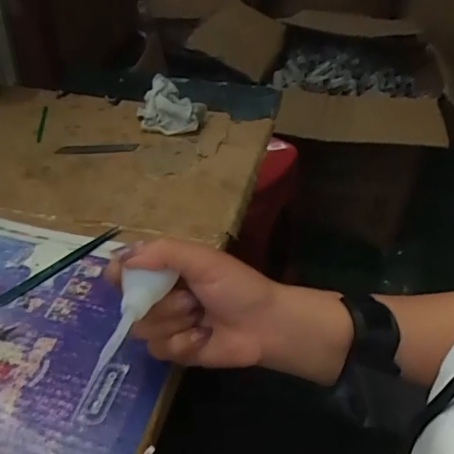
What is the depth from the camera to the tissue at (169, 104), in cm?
63.1
